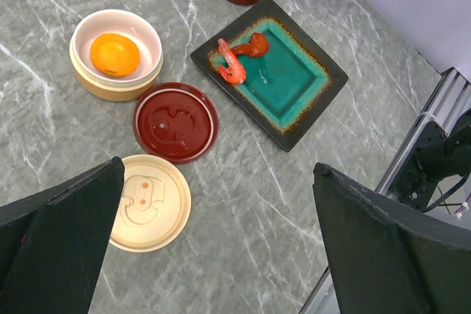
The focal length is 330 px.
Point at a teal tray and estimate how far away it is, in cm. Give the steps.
Pixel: (294, 81)
Opposite edges: (228, 25), (318, 115)
Size in the image = √((318 - 228)² + (115 - 25)²) = 127 px
True size ≈ 20.7 cm
Distance from the camera = focal length · true size / size in the image = 330 · 20.7 / 127 = 53.8 cm
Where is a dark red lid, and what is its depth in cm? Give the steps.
Pixel: (176, 119)
Opposite edges: (136, 105), (215, 138)
Size in the image = √((215 - 136)² + (138 - 105)²) = 86 px
True size ≈ 11.8 cm
Distance from the camera = focal length · true size / size in the image = 330 · 11.8 / 86 = 45.3 cm
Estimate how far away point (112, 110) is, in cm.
44.7
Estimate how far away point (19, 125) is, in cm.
40.1
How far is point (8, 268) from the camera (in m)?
0.073
